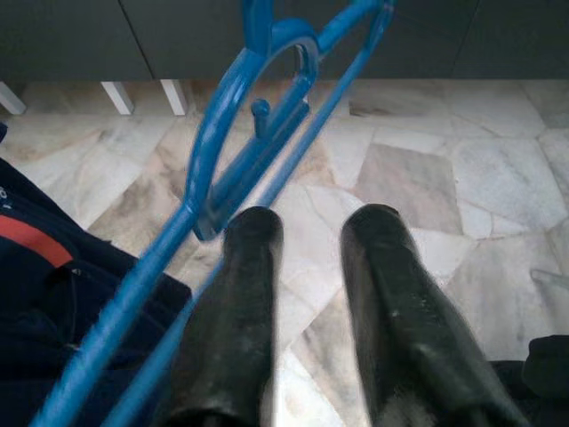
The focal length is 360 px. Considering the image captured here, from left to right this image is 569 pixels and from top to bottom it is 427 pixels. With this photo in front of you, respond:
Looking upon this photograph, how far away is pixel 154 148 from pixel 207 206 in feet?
2.894

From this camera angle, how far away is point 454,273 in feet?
2.282

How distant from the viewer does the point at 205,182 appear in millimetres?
100

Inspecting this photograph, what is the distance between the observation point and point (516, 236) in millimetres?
731

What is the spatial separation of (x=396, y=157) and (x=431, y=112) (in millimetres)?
168

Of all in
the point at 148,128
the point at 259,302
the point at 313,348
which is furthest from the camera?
the point at 148,128

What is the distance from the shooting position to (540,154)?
2.710 feet

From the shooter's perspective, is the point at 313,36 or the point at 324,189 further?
the point at 324,189

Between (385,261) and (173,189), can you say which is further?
(173,189)

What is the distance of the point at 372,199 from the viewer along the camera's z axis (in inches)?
31.48

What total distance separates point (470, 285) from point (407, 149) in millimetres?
348

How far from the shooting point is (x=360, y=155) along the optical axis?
2.813 ft

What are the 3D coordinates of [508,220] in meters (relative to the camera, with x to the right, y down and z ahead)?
(0.474, 0.014, 0.752)

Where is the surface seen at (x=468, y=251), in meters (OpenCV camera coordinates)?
(0.370, 0.077, 0.720)

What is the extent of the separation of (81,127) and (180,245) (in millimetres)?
1035

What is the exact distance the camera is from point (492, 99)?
903 mm

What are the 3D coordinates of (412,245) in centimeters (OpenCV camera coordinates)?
(3.0, 0.7, 8.4)

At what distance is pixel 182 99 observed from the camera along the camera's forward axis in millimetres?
928

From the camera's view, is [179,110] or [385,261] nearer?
[385,261]

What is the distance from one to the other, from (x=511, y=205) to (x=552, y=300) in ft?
0.699

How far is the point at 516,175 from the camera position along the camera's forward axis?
80.4 centimetres

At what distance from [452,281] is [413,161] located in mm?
298

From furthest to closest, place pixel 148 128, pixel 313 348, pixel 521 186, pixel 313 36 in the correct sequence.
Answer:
pixel 148 128 → pixel 521 186 → pixel 313 348 → pixel 313 36
